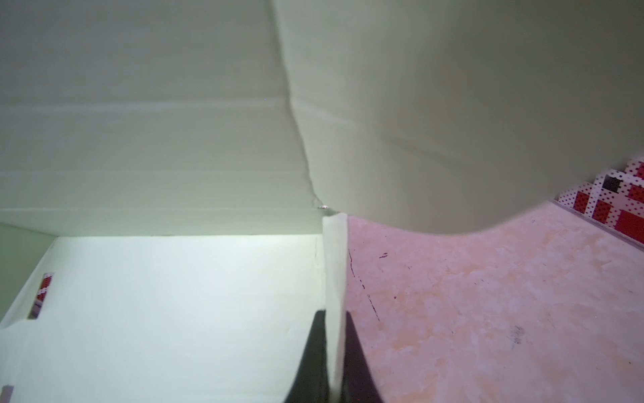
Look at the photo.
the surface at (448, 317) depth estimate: 0.288 meters.
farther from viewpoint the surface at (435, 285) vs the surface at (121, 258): The surface at (435, 285).
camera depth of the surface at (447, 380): 0.240 meters.
